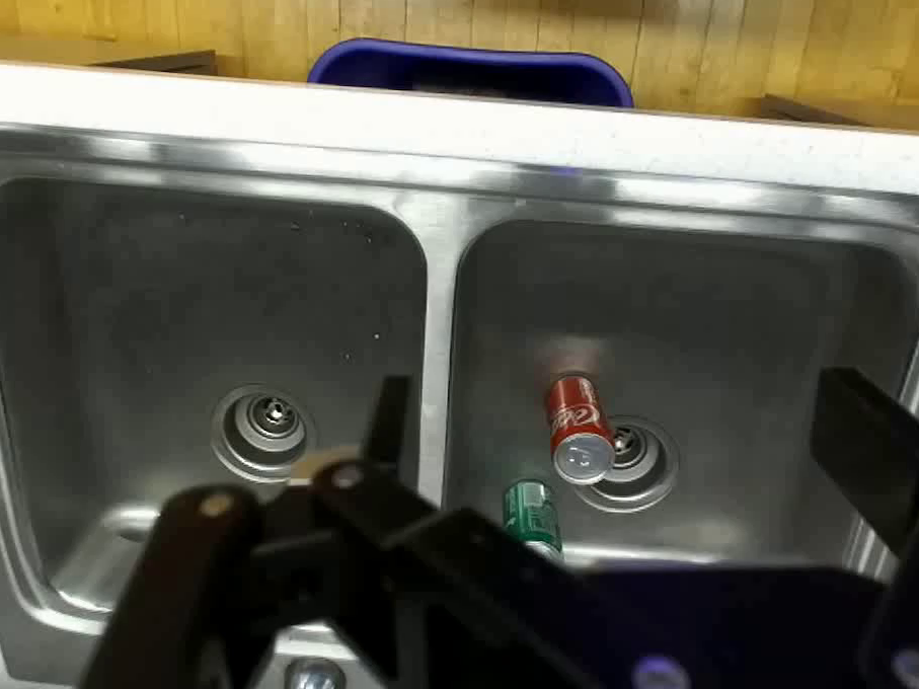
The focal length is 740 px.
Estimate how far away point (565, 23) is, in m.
1.29
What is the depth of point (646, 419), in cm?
74.8
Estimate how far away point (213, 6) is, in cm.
131.3
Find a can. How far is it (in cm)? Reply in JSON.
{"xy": [579, 427], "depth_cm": 64.4}
